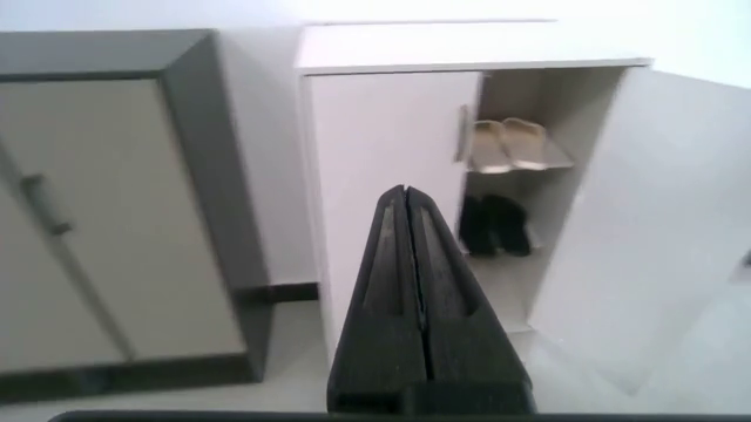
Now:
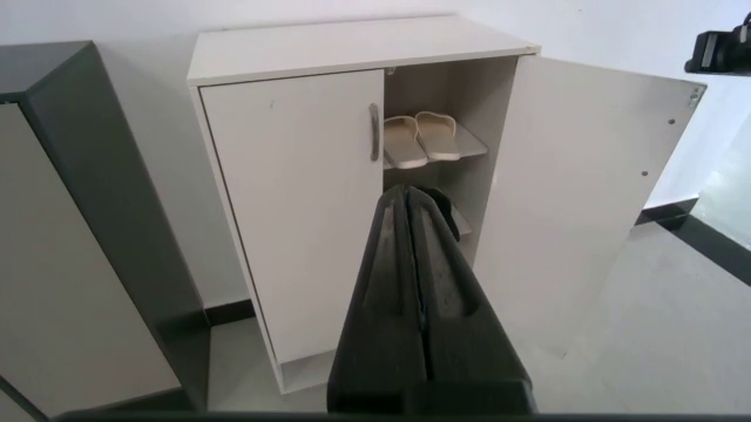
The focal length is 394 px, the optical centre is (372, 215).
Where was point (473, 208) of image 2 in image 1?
[550, 222]
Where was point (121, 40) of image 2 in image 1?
[237, 29]
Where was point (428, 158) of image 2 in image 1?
[512, 166]
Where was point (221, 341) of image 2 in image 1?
[282, 318]
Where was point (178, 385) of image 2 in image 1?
[245, 349]
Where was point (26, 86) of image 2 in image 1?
[163, 65]
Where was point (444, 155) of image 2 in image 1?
[529, 164]
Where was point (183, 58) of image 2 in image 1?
[287, 48]
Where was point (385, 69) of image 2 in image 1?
[482, 72]
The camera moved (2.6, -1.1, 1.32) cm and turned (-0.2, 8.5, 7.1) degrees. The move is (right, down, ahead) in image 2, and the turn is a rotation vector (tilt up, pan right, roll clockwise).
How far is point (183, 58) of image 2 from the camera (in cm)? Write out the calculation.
Same point in image 1: (287, 48)
Lens distortion: small
Without the rotation = (287, 48) rotated by (0.2, -8.5, -7.1) degrees = (202, 54)
Parallax in x = 202 - 183 = 19 px
Pixels from centre = 202 - 372 = -170 px
Depth = (focal length * move right - pixels from centre * move ahead) / parallax = (394 * 2.6 - (-170) * 1.32) / 19 = (1024.4 - (-224.4)) / 19 = 1248.8 / 19 = 65.7 cm
